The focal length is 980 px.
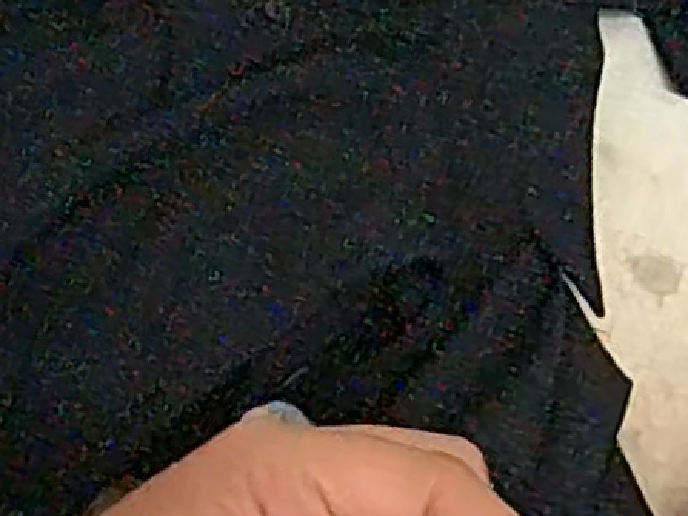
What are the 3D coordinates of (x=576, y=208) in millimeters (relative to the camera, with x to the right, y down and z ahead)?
(90, -20, 407)

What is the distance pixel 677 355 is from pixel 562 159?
0.088 m

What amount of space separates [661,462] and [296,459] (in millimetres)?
222

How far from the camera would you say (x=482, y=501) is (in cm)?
19.7

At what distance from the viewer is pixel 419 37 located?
1.382ft

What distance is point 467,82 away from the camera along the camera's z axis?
41.9 cm

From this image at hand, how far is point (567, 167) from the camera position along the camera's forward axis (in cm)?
41.4

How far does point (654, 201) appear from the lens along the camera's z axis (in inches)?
17.90

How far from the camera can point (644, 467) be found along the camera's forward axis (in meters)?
0.378

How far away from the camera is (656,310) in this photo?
0.421 metres

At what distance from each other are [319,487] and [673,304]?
0.873 ft

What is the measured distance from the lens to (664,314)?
420 millimetres

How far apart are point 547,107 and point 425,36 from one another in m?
0.058

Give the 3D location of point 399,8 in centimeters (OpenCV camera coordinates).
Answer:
(2.3, -10.7, 42.6)

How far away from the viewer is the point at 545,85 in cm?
42.7

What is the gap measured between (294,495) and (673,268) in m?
0.281

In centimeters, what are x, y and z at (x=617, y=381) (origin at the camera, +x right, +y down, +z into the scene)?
(9.6, 4.3, 37.2)
